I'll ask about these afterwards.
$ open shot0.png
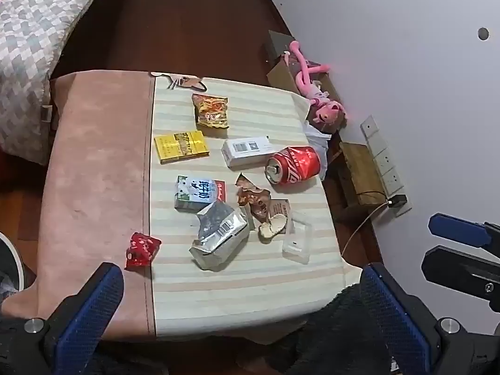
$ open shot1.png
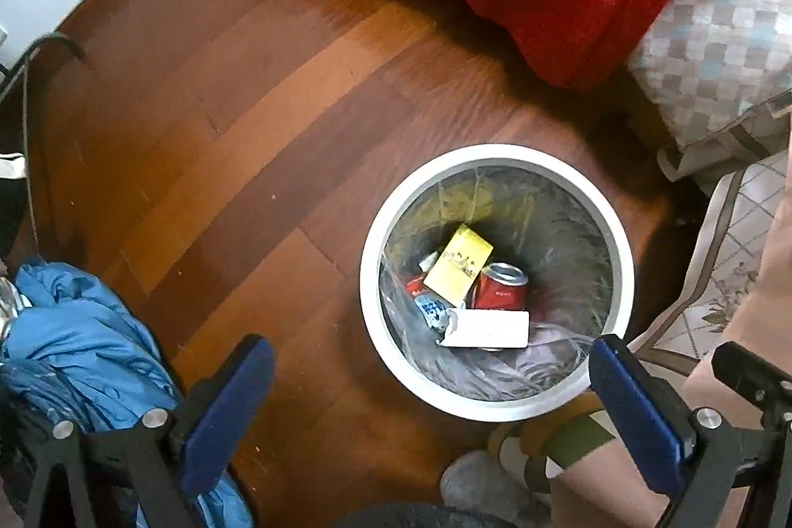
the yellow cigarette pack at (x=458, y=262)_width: 55 mm
